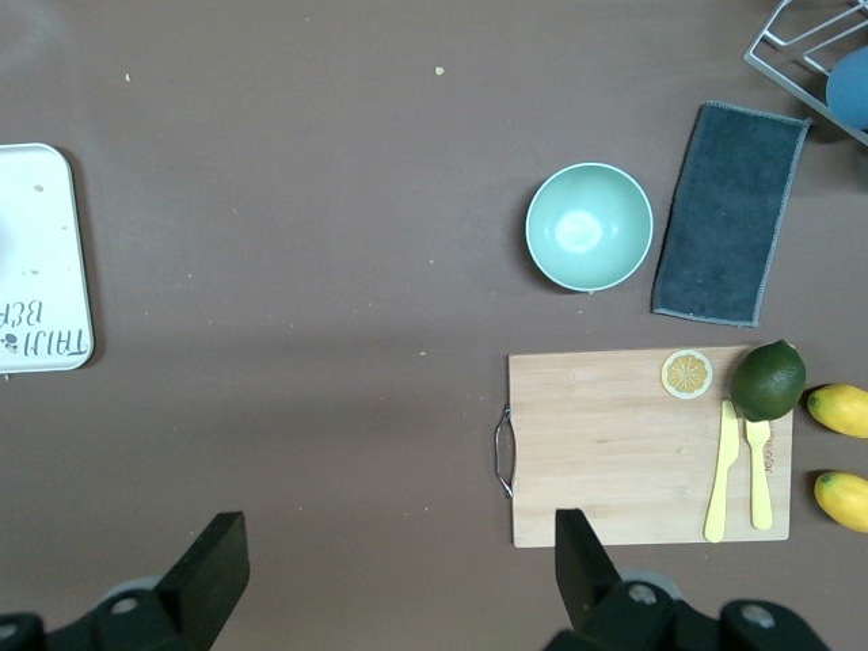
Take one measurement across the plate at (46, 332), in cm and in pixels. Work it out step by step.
Real span: about 26.6 cm
Opposite edges: (46, 145), (46, 370)
Span in pixels = 370 - 145 = 225 px
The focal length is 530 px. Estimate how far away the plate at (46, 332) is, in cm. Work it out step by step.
Depth = focal length * real span / span in pixels = 530 * 26.6 / 225 = 62.7 cm
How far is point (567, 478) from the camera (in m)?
0.619
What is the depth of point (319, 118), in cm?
59.2
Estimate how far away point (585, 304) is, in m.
0.607
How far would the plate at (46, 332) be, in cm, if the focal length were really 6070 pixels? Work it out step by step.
Depth = focal length * real span / span in pixels = 6070 * 26.6 / 225 = 717.6 cm
